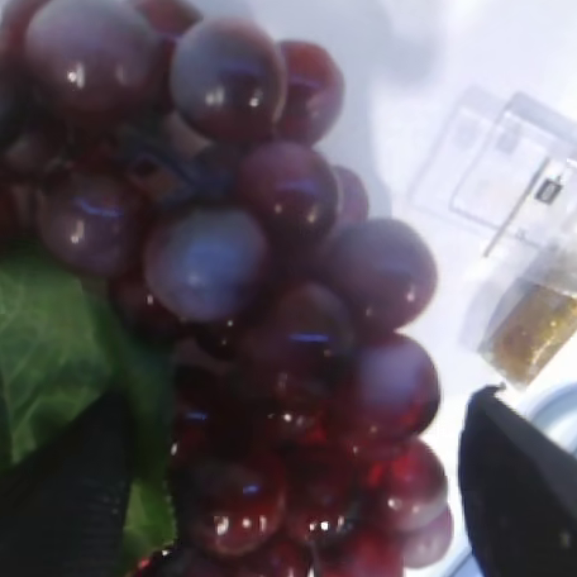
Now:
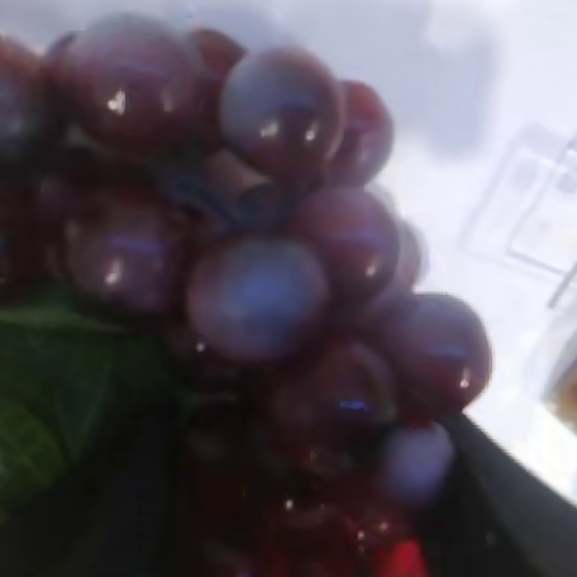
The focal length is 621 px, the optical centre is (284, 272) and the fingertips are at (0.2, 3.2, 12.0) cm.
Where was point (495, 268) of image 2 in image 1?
[440, 222]
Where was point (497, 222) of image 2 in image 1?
[442, 177]
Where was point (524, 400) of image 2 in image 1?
[464, 350]
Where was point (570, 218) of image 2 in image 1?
[506, 176]
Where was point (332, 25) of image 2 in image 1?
out of view
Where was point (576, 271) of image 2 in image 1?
[508, 223]
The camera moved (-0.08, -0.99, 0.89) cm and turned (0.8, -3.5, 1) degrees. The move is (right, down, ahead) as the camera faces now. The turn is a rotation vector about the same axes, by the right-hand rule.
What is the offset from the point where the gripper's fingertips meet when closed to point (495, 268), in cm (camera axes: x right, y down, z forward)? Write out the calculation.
Match in image 1: (440, 222)
Lens distortion: small
Corrected for the turn = (440, 222) rotated by (-0.8, 3.5, -1) degrees = (480, 227)
Shift in y = 227 - 268 = -41 px
Pixels from centre = 227 - 272 = -45 px
Depth = (focal length * move down - pixels from centre * move ahead) / shift = (621 * (-0.99) - (-45) * 0.89) / (-41) = (-614.79 - (-40.05)) / (-41) = -574.74 / (-41) = 14.0 cm
Right of the camera = (x - centre x) * depth / focal length = (495 - 284) * 14.0 / 621 = 4.8 cm
Down from the camera = (y - centre y) * depth / focal length = (268 - 272) * 14.0 / 621 = -0.1 cm
From the fingertips = (right, down, depth) - fingertips = (4.8, -0.1, 14.0) - (0.2, 3.2, 12.0) = (4.6, -3.3, 2.0) cm
Between the fingers? no
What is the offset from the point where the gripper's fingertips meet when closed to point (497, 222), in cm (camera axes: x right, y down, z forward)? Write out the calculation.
Match in image 1: (442, 177)
Lens distortion: small
Corrected for the turn = (442, 177) rotated by (-0.8, 3.5, -1) degrees = (481, 181)
Shift in y = 181 - 222 = -41 px
Pixels from centre = 181 - 272 = -91 px
Depth = (focal length * move down - pixels from centre * move ahead) / shift = (621 * (-0.99) - (-91) * 0.89) / (-41) = (-614.79 - (-80.99)) / (-41) = -533.8 / (-41) = 13.0 cm
Right of the camera = (x - centre x) * depth / focal length = (497 - 284) * 13.0 / 621 = 4.5 cm
Down from the camera = (y - centre y) * depth / focal length = (222 - 272) * 13.0 / 621 = -1.0 cm
From the fingertips = (right, down, depth) - fingertips = (4.5, -1.0, 13.0) - (0.2, 3.2, 12.0) = (4.3, -4.2, 1.0) cm
Between the fingers? no
